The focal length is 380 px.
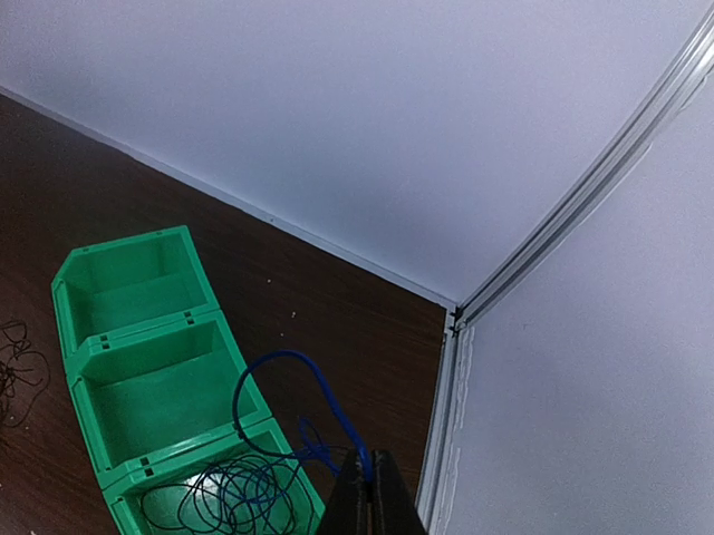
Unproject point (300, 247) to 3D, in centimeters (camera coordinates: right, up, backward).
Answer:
(-9.3, 2.6, -56.5)

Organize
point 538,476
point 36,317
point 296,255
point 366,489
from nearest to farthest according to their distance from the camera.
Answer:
1. point 366,489
2. point 538,476
3. point 36,317
4. point 296,255

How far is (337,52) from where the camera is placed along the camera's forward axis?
406 mm

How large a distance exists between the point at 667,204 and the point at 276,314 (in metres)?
0.48

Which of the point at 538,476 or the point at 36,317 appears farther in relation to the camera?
the point at 36,317

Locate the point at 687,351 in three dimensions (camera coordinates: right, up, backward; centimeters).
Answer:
(25.8, -6.9, -21.7)

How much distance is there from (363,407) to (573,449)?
0.824ft

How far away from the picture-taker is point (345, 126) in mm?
470

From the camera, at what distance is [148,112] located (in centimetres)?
51.1

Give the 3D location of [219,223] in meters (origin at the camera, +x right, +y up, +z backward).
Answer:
(-0.212, 0.062, -0.532)

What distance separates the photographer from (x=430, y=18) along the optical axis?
0.35 metres

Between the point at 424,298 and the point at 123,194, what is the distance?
19.77 inches

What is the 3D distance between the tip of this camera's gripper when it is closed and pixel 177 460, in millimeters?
248

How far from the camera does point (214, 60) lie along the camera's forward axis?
0.44 metres

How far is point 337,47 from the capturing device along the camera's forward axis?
401mm

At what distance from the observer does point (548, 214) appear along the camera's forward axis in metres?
0.48

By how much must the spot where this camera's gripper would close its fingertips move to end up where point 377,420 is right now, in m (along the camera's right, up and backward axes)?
(0.017, -0.136, -0.345)

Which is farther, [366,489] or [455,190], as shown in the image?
[455,190]

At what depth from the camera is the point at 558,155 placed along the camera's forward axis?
421 mm

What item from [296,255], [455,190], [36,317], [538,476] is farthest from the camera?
[296,255]

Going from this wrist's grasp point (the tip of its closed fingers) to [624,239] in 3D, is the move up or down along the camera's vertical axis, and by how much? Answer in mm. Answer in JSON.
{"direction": "up", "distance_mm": 83}

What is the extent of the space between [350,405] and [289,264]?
0.22 metres

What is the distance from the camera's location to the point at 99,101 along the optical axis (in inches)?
20.17

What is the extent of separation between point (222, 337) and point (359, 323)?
219mm

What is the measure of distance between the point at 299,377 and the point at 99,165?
46.9 cm

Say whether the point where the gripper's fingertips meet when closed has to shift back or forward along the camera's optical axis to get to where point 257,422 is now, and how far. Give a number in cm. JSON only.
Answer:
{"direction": "forward", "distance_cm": 21.5}

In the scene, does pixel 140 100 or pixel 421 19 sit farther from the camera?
pixel 140 100
